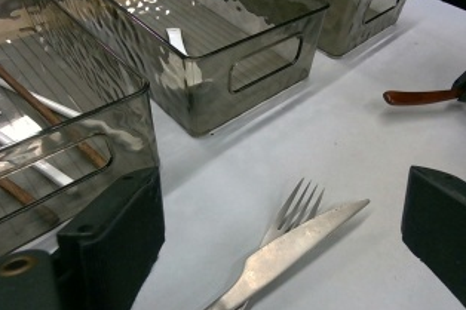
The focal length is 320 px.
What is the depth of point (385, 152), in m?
0.281
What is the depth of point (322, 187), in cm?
24.9
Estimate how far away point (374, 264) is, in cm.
21.3
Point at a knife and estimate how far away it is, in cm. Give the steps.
Pixel: (272, 260)
Edge pixels: (256, 253), (275, 277)
Apparent size = √((275 − 256)² + (277 − 253)²) = 31 px
Physical size ≈ 1.8 cm
Distance = focal length × physical size / apparent size = 320 × 1.8 / 31 = 18.6 cm
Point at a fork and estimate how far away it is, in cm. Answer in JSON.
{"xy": [291, 217], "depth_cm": 22.6}
